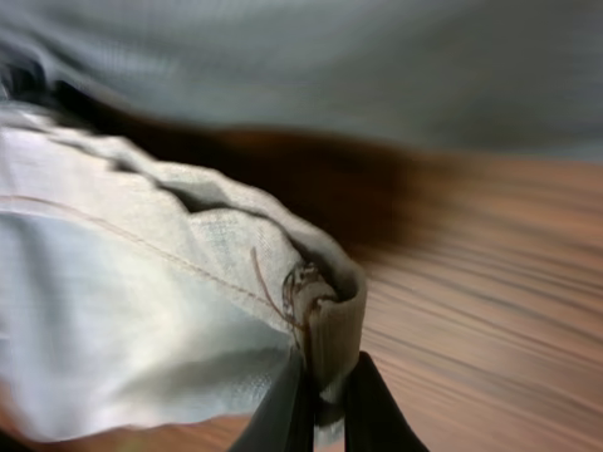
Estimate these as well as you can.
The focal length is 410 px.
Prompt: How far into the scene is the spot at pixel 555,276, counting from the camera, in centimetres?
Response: 13.6 centimetres

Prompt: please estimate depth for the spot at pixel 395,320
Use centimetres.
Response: 17.2 centimetres

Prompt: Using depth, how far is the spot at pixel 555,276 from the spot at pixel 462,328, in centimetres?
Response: 4.1 centimetres

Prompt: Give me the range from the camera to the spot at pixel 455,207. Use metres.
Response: 0.143 metres

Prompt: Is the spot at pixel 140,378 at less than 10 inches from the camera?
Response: yes

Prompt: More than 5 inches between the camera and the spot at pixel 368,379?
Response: no

